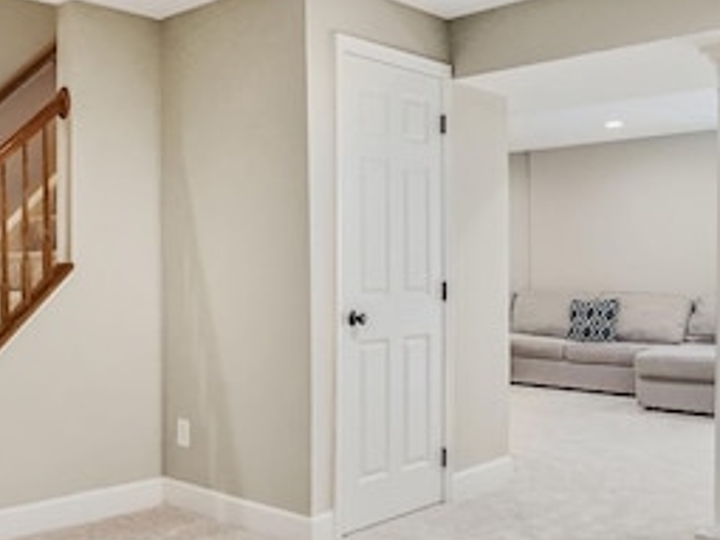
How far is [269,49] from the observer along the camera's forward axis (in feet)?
12.1

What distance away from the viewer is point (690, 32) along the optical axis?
377 centimetres

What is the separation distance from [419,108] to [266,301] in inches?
46.5

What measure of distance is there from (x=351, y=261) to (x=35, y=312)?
1.34 m

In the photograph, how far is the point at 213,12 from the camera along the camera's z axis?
3899 mm

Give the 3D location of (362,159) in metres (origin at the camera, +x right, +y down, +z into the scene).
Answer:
(-0.01, -0.47, 3.85)

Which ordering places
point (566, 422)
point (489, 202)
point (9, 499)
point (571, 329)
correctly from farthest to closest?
point (571, 329), point (566, 422), point (489, 202), point (9, 499)

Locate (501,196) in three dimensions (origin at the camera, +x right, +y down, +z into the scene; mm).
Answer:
(691, -380, 4836)

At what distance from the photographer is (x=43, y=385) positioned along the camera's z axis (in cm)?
357

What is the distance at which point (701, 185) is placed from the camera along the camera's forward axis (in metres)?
8.55

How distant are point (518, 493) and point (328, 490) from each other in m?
1.31

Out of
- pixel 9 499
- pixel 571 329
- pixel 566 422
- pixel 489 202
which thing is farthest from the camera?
pixel 571 329

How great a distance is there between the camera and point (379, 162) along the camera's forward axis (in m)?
3.95

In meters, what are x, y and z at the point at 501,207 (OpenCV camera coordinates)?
(0.69, -0.32, 4.82)

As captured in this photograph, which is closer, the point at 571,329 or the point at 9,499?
the point at 9,499

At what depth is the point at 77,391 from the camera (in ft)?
12.1

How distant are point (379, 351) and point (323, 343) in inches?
15.3

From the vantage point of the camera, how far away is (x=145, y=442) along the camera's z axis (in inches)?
158

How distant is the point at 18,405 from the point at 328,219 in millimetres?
1487

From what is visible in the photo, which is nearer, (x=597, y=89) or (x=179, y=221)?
(x=179, y=221)

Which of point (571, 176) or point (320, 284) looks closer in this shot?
point (320, 284)

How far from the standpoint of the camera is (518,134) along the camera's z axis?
8390 millimetres

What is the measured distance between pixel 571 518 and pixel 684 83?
211cm
